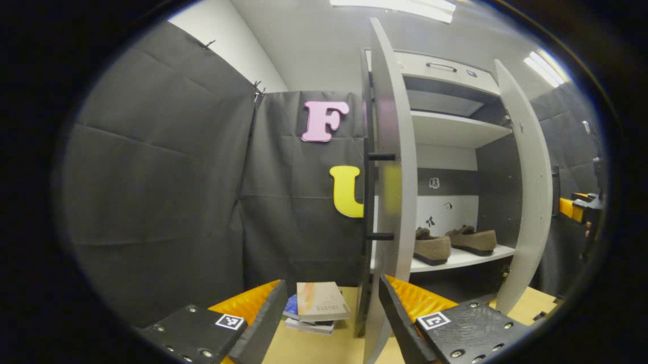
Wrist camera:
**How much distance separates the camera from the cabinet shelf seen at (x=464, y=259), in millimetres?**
I'd estimate 370 millimetres.

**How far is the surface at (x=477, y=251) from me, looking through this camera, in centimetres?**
37.4 centimetres from the camera.

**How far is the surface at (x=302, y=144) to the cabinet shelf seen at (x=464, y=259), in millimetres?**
They're about 1036 millimetres apart.

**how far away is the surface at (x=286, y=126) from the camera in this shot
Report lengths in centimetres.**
About 109.1 centimetres.

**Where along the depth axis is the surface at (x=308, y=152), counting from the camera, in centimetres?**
Roughly 107.8 centimetres.

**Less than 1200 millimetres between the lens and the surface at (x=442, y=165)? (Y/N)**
Y

